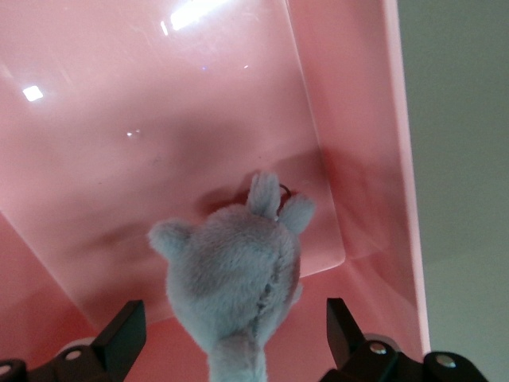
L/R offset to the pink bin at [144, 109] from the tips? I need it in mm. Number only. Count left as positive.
57

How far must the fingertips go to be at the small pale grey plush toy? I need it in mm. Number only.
9

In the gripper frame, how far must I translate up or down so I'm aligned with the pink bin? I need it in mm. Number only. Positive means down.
-107

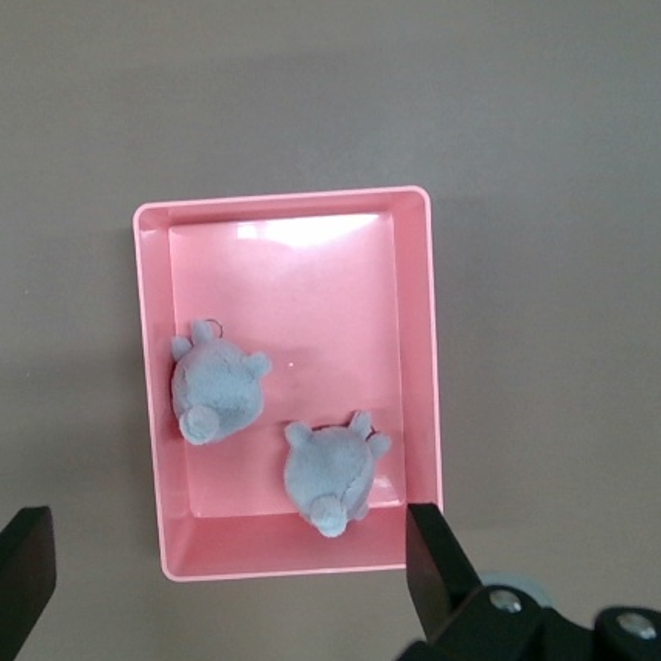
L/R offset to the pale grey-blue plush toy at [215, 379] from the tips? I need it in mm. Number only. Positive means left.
33

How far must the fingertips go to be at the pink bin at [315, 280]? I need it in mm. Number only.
433

